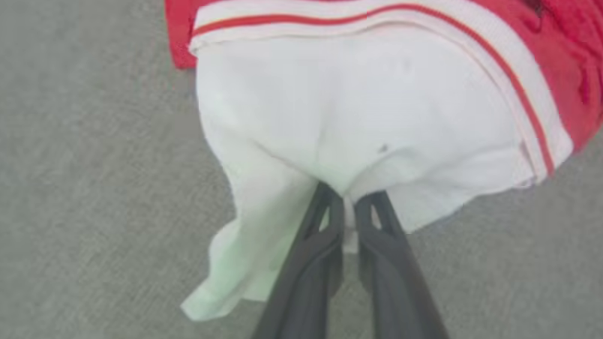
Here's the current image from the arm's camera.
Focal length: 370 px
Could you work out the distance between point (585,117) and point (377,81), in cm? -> 9.0
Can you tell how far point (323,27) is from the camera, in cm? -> 12.3
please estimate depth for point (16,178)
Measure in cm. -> 20.3
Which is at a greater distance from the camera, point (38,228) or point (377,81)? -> point (38,228)
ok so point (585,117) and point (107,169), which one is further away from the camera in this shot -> point (107,169)
